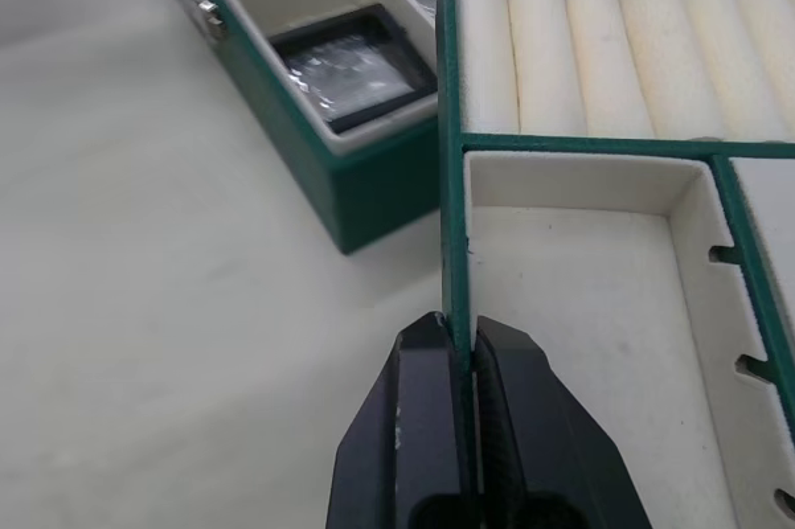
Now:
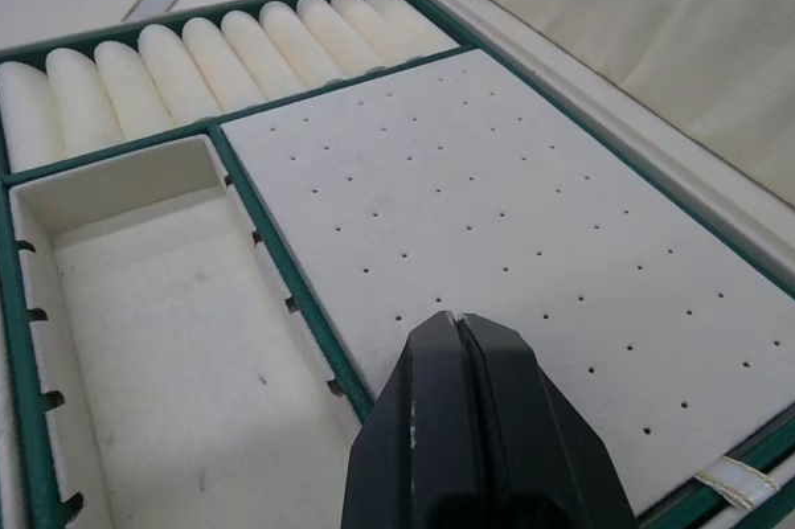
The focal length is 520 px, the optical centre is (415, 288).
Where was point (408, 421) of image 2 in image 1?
on the gripper
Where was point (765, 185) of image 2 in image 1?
out of view
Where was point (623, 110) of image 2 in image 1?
out of view
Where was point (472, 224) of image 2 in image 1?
out of view
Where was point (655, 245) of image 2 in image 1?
out of view
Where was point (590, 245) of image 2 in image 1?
out of view
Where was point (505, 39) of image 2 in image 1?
out of view
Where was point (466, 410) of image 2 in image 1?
on the gripper
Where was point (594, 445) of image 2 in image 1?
on the gripper
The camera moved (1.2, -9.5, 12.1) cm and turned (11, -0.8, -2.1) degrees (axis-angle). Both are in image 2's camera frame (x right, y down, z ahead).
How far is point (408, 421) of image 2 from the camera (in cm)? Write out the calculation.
Match in image 1: it moves with the camera, so can't triangulate
Depth: about 6.7 cm
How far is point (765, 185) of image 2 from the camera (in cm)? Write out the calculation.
Match in image 1: out of view, so can't triangulate
Depth: about 14.2 cm
